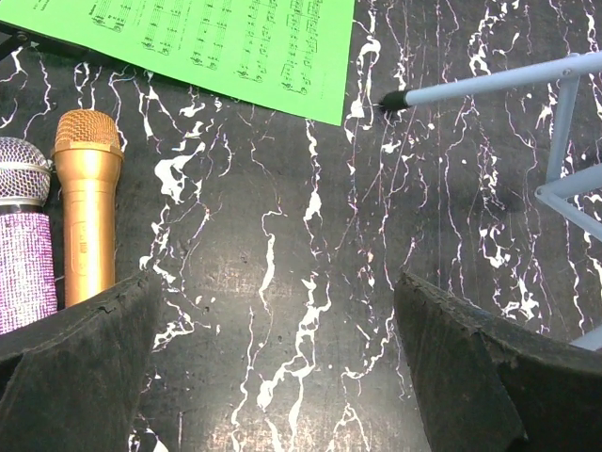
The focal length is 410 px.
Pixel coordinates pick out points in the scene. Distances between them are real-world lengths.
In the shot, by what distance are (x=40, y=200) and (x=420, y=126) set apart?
34.3 centimetres

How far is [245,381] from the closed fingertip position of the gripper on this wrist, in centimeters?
20.2

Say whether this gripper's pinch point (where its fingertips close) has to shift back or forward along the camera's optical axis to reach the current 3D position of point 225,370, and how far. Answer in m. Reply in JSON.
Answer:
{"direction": "forward", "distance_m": 0.168}

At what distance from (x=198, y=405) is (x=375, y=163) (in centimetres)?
26.1

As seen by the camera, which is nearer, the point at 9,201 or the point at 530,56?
the point at 9,201

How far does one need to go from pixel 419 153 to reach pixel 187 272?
248 mm

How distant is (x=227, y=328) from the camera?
32.4 centimetres

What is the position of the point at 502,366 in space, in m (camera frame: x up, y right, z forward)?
(-0.027, 0.038, 0.078)

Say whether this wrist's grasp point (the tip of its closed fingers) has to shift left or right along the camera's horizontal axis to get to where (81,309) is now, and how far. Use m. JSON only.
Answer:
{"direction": "left", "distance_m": 0.046}

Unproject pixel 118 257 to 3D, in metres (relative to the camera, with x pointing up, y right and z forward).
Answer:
(-0.025, -0.143, 0.313)

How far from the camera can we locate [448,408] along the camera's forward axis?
4.00 inches

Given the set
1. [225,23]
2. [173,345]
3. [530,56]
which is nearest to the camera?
[173,345]

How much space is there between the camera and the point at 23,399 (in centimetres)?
6.7

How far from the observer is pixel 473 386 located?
8.9 cm

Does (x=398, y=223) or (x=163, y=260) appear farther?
(x=398, y=223)

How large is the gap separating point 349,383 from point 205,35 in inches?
13.21

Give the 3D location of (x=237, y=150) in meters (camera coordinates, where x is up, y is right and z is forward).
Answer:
(0.067, -0.056, 0.358)

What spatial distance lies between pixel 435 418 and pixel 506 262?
338mm

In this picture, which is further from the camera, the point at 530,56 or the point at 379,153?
the point at 530,56

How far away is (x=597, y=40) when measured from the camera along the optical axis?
0.508 metres

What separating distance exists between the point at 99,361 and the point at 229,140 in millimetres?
284

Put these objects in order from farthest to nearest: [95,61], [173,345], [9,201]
1. [95,61]
2. [173,345]
3. [9,201]

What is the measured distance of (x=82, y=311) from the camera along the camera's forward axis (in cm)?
9.8

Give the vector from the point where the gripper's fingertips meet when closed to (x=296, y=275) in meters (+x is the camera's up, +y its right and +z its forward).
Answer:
(-0.023, 0.005, 0.199)

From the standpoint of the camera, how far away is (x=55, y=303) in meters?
0.272

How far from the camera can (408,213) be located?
0.389 metres

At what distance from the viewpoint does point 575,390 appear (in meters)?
0.059
